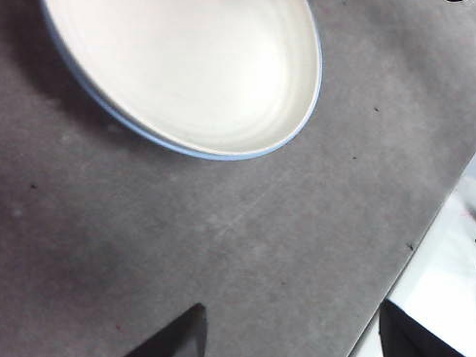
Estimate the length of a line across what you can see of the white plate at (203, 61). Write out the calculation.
Physical size ~ 19.8 cm
Opposite edges: (69, 67), (320, 67)
Size in pixels = 320 - 69 = 251 px
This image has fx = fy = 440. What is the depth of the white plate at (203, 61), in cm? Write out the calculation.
Distance = focal length * physical size / size in pixels = 440 * 19.8 / 251 = 34.7 cm
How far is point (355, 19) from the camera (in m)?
0.539
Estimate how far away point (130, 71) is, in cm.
33.3
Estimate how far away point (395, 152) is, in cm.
48.5
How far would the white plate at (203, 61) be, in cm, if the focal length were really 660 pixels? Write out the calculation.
Distance = focal length * physical size / size in pixels = 660 * 19.8 / 251 = 52.1 cm
